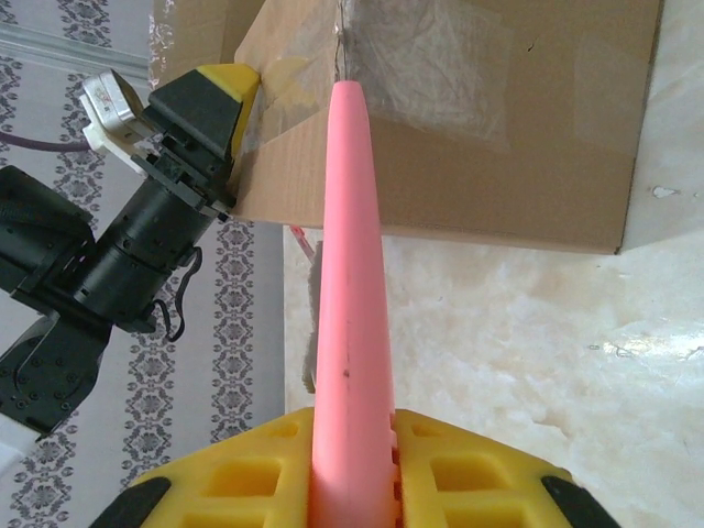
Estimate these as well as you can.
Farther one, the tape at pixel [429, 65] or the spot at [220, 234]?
the spot at [220, 234]
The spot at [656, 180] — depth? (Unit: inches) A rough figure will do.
approx. 8 inches
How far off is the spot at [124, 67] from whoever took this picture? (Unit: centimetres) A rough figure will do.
approx. 79 centimetres
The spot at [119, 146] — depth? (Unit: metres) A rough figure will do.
approx. 0.30 metres
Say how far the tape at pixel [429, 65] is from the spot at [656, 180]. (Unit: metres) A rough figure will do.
approx. 0.13 metres
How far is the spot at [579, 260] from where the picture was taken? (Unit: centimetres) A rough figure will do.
approx. 24 centimetres
